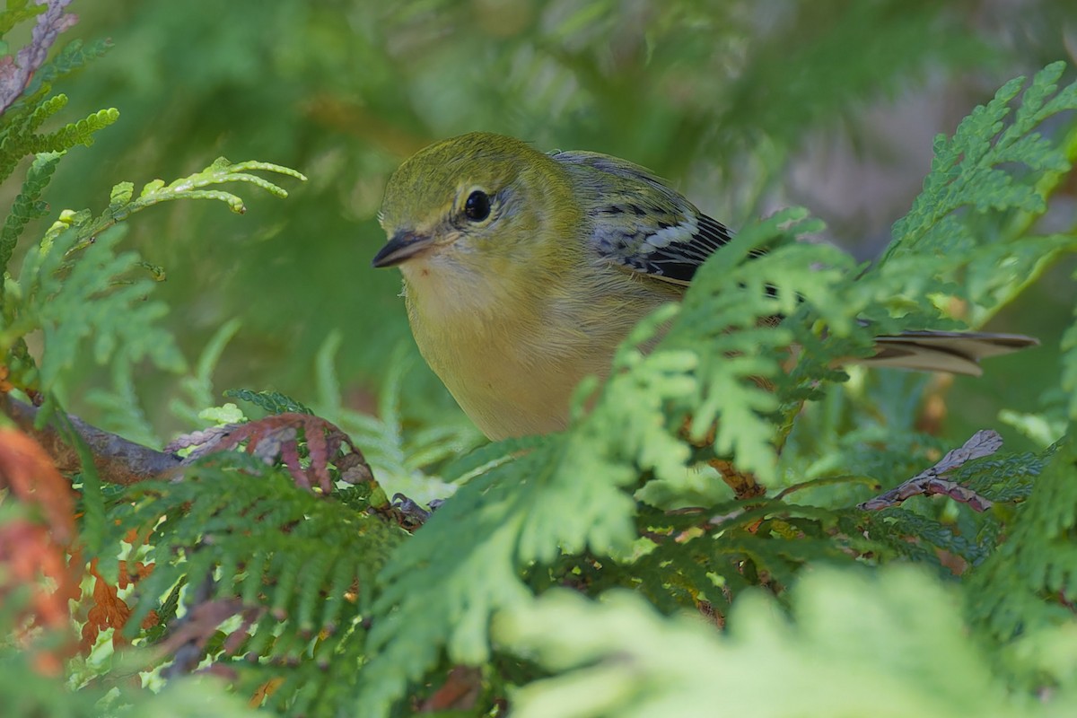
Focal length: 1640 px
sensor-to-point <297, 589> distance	7.6 inches
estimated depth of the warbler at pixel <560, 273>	11.6 inches
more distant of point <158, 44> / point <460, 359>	Point <158, 44>
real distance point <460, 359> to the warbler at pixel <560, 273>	1.0 inches
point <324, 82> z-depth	16.5 inches
